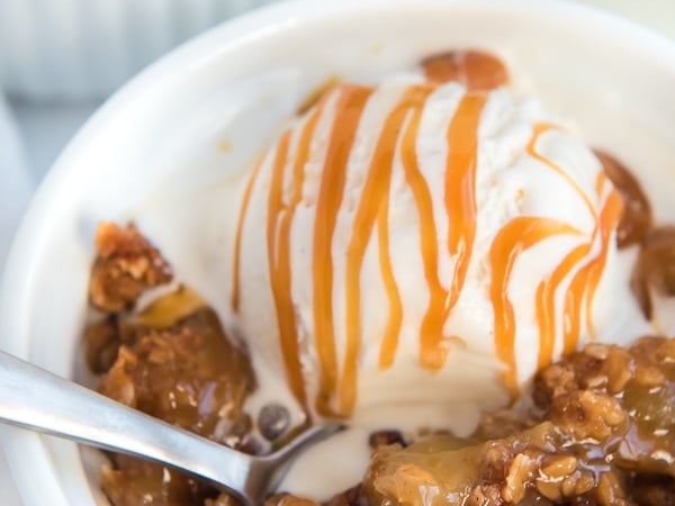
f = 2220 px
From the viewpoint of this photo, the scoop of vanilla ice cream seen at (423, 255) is 28.9 cm away.
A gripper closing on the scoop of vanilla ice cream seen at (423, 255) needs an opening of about 5.2 cm.
